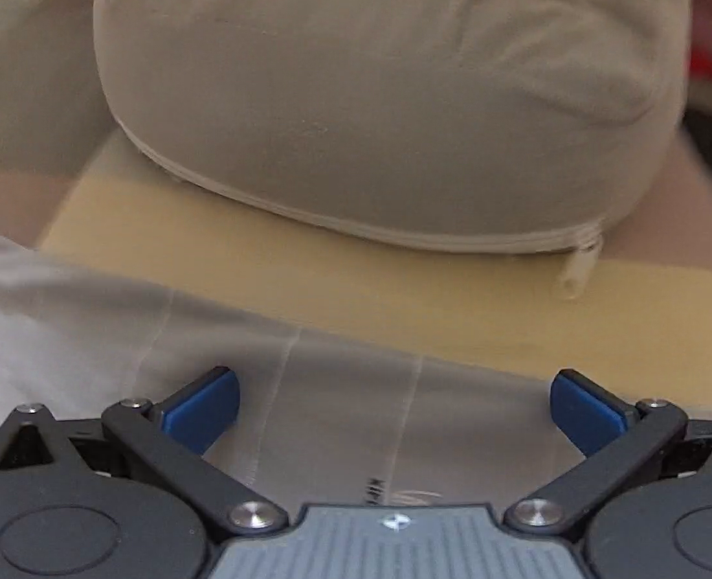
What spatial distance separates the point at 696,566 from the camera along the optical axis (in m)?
0.04

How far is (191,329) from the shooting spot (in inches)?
6.65

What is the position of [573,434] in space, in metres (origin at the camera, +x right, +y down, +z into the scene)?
(0.060, 0.041, 0.121)

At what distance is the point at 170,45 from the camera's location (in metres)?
0.17

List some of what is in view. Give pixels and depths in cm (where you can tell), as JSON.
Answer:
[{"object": "grey trouser fabric", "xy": [337, 392], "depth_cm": 16.3}, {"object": "grey cushion", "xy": [402, 35]}]

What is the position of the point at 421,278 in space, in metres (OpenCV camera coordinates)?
(0.026, -0.004, 0.192)

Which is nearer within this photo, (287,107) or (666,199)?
(287,107)

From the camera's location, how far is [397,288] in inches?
7.40

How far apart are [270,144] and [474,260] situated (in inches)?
3.82

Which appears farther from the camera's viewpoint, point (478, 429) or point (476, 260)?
point (476, 260)

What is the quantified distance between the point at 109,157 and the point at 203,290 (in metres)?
0.10

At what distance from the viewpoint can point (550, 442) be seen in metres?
0.16

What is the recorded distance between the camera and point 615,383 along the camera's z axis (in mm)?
171

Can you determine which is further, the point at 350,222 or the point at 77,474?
the point at 350,222

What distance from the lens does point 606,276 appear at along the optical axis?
0.20 metres

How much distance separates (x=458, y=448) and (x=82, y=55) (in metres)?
0.33

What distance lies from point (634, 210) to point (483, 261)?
103 millimetres

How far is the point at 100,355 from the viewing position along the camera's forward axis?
0.16 m
